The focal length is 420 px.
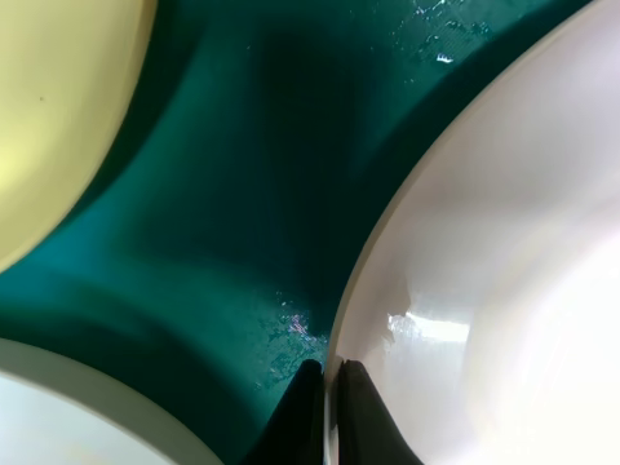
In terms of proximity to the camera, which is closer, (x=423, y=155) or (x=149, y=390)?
(x=423, y=155)

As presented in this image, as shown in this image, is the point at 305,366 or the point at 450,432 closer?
the point at 305,366

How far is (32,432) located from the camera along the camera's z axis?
11.9 cm

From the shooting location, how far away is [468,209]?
0.285 feet

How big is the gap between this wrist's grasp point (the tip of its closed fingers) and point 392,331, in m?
0.02

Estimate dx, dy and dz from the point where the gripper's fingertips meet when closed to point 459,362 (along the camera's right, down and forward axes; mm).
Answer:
(33, -1, 8)

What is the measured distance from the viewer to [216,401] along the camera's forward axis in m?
0.12

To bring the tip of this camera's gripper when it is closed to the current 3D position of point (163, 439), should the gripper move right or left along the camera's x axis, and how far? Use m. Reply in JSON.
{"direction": "left", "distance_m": 0.042}

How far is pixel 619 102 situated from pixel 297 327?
0.276ft

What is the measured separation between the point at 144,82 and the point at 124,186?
2.3 centimetres

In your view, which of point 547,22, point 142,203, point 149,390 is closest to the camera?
point 547,22

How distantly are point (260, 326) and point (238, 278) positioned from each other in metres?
0.01

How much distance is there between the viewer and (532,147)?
0.268 ft

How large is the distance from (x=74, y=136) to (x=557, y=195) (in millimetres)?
98

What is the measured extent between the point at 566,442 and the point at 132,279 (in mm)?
123

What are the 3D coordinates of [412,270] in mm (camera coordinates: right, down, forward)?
(23, 9, 93)

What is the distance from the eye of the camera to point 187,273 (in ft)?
0.33

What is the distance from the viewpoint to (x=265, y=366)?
110 millimetres

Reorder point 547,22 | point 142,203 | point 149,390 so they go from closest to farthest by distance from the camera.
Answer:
point 547,22, point 142,203, point 149,390

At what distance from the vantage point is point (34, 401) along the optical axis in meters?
0.11

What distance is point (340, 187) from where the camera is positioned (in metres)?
0.09

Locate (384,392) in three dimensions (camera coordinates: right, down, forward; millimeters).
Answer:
(19, 41, 107)

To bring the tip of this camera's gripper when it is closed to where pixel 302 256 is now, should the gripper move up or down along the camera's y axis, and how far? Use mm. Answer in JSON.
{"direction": "up", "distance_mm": 29}

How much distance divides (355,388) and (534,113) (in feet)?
0.21

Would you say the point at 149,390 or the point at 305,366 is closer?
the point at 305,366

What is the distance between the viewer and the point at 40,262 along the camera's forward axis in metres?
0.10

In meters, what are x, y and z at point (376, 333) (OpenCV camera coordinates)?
(0.016, 0.024, 0.100)
